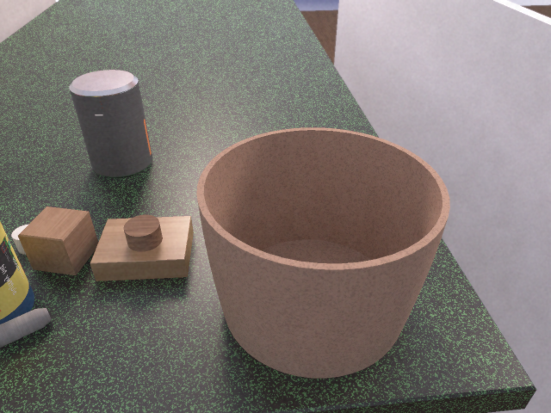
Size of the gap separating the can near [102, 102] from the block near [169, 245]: 4 inches
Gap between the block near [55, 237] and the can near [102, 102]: 4 inches
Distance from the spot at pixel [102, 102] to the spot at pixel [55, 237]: 7 inches
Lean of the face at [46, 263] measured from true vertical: 0°
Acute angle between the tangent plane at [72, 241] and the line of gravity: 0°
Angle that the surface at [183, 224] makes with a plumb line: 90°
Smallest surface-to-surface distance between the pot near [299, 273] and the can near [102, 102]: 8 inches
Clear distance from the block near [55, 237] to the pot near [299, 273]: 5 inches
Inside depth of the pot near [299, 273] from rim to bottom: 5 inches
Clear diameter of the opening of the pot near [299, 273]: 6 inches
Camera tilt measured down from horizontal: 36°
